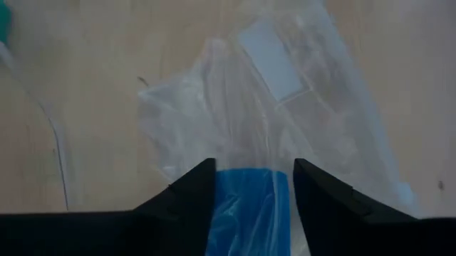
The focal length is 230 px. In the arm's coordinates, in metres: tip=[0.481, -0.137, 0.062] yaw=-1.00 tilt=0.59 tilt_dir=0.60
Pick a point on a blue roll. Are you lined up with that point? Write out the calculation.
Blue roll: at (249, 207)
Going straight down, the gripper lands at: (247, 172)
Error right in the picture ≈ 0.001 m
Error up in the picture ≈ -0.022 m
Picture right, in the arm's axes = (cos(yaw), sin(yaw)) = (cos(-1.00), sin(-1.00)) = (0.540, -0.841)
Picture up, in the arm's axes = (-sin(yaw), cos(yaw)) = (0.841, 0.540)
Move = error right × picture right + error up × picture up = 0.001 × (0.540, -0.841) + (-0.022) × (0.841, 0.540) = (-0.018, -0.013) m
Target = tip + move = (0.481, -0.137) + (-0.018, -0.013) = (0.463, -0.150) m
Length of the move = √((-0.018)² + (-0.013)²) = 0.022 m
Lined up (within 0.02 m)? 0.022 ≥ 0.02, so no
